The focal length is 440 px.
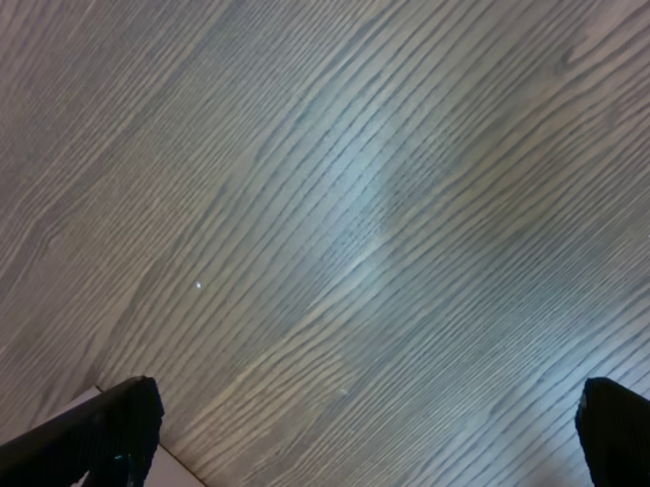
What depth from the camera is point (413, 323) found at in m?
0.353

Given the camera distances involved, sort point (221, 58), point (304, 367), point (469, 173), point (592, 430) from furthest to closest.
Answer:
1. point (304, 367)
2. point (221, 58)
3. point (469, 173)
4. point (592, 430)

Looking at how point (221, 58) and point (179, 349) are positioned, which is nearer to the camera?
point (221, 58)

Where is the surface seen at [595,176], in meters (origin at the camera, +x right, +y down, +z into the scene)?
(0.199, -0.049, 0.305)

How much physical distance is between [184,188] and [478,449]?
33.0cm

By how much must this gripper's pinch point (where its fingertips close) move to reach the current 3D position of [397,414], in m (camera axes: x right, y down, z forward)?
(0.054, 0.112, 0.276)

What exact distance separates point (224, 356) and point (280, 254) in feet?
0.352

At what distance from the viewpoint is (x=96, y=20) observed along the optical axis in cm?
36.2

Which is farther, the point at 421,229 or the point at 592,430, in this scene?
the point at 421,229

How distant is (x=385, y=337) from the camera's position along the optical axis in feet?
1.181

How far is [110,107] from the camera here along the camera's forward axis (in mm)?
373

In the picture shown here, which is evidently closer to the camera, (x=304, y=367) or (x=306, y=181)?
(x=306, y=181)

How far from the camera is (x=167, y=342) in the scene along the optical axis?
403 mm

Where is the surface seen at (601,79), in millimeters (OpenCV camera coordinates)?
(196, -117, 293)

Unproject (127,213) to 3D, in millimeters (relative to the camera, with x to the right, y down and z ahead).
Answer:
(-166, -26, 387)

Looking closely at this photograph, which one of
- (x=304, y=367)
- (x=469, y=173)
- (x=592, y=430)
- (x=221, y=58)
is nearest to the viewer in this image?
(x=592, y=430)

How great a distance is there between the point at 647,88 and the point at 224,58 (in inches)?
12.29

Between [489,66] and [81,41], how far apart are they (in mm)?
321

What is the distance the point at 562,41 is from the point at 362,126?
6.07 inches

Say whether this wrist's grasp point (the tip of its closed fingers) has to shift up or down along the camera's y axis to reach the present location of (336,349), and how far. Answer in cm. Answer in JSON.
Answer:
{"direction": "down", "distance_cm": 5.5}

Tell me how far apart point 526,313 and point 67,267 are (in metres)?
0.395

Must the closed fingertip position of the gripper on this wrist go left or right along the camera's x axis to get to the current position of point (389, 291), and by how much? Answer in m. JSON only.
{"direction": "right", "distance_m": 0.044}

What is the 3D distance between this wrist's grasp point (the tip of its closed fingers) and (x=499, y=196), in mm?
268

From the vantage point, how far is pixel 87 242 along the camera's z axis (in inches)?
15.77

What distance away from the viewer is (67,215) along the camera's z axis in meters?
0.400

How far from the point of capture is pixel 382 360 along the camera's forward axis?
0.364 meters

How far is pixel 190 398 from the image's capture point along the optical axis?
409 millimetres
